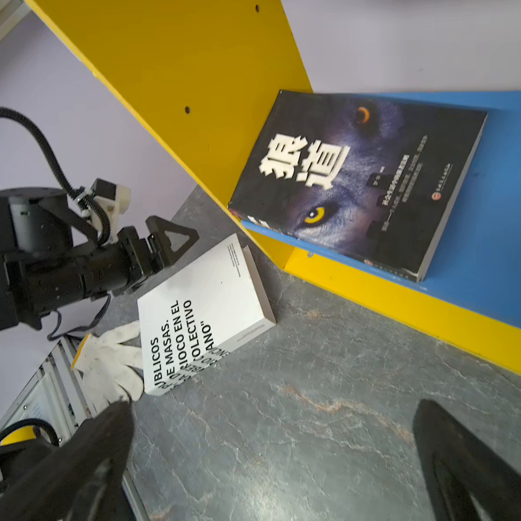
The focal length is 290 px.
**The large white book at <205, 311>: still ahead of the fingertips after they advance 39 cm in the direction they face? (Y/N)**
N.

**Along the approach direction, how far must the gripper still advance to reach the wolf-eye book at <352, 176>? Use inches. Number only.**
8.4

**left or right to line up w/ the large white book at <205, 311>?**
left

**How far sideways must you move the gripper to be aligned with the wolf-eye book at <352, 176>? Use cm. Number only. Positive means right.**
7.9

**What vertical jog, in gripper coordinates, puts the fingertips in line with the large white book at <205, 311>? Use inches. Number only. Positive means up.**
-7.6

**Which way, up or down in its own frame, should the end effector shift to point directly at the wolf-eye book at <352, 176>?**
up

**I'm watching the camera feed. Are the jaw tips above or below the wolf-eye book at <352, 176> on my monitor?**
Below.

